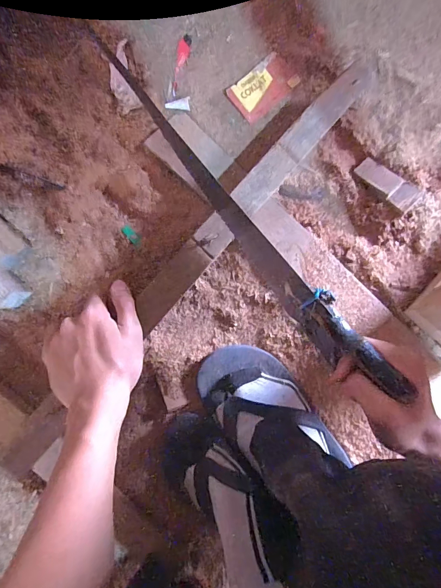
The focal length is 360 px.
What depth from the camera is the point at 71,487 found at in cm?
27.4

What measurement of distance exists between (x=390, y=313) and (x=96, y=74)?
0.471m

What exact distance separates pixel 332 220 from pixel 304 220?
0.124 feet

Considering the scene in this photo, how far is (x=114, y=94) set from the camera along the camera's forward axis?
442mm

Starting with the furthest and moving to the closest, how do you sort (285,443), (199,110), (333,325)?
(199,110) > (285,443) > (333,325)

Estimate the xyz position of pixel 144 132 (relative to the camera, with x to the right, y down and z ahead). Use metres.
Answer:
(-0.096, -0.204, 0.458)

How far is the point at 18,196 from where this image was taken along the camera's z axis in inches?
17.04

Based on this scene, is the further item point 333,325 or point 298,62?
point 298,62

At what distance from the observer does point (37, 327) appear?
441 mm

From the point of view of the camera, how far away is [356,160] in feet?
1.598

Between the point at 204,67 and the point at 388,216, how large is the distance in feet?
0.989

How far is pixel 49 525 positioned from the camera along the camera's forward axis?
0.249m

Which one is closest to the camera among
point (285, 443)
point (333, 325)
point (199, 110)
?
point (333, 325)

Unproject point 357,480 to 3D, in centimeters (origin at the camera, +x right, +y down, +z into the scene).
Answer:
(13.5, 18.5, 35.9)

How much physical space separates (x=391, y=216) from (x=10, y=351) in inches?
19.97

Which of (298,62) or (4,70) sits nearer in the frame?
(4,70)

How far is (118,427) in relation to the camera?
330 millimetres

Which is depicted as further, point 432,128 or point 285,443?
point 432,128

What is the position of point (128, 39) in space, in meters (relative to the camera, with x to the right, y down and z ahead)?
(-0.108, -0.299, 0.426)

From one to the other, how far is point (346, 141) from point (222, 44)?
202 millimetres

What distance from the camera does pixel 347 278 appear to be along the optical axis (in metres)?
0.470

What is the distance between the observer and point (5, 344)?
433mm

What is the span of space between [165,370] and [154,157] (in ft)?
0.891
